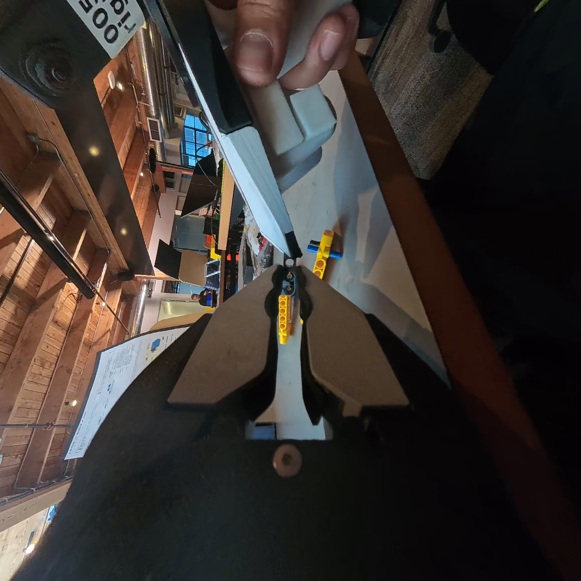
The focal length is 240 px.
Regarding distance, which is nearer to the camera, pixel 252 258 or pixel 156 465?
pixel 156 465

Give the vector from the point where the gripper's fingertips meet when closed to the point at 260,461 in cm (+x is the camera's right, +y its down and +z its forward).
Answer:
(-0.6, 5.0, -10.3)

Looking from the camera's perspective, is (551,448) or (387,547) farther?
(551,448)

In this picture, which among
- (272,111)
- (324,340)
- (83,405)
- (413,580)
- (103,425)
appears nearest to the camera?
(413,580)

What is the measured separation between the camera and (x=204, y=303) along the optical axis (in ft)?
14.36

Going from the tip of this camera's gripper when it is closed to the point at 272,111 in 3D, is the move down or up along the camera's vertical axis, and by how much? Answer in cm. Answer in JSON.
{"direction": "up", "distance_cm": 7.0}

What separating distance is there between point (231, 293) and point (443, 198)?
2.07m

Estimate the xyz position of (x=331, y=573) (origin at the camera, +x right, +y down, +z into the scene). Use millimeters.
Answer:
(6, 43, 37)

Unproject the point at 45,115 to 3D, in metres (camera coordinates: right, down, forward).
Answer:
(-3.376, -2.420, 3.364)

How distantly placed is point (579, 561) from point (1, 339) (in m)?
5.32

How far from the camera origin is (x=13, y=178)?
11.056 ft

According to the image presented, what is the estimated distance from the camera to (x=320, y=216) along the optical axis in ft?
0.70

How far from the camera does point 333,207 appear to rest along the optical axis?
0.628 feet

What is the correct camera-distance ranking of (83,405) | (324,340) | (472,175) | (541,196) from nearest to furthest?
(324,340) < (541,196) < (472,175) < (83,405)

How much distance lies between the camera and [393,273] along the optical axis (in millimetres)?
120

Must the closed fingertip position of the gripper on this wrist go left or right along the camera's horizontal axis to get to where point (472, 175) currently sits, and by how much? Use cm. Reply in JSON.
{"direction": "right", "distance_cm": 13.4}

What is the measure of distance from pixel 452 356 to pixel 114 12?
232 millimetres

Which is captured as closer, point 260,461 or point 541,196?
point 260,461

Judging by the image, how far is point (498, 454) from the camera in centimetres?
8.0

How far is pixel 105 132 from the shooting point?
3770 millimetres

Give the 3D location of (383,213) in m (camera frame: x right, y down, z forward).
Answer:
(0.050, -0.041, 0.131)

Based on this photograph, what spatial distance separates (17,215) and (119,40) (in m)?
4.38

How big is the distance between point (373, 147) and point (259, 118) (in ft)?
0.26

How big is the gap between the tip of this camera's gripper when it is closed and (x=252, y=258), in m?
0.33

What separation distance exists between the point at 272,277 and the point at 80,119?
5.21 m

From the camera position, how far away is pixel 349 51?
142 millimetres

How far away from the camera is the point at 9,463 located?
11.879 feet
